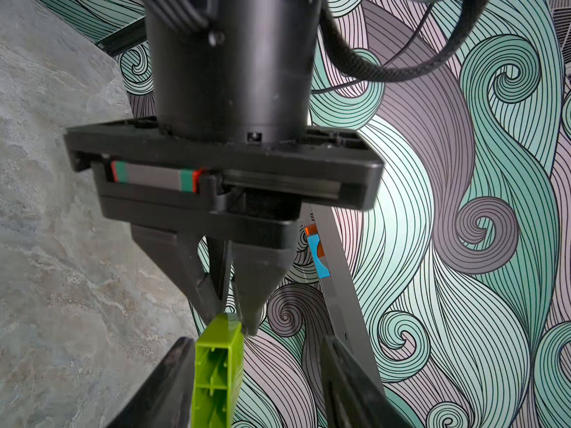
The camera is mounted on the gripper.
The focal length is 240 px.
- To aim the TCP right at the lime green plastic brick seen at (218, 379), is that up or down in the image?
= down
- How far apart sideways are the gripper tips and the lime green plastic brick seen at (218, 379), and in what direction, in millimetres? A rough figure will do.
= left by 16
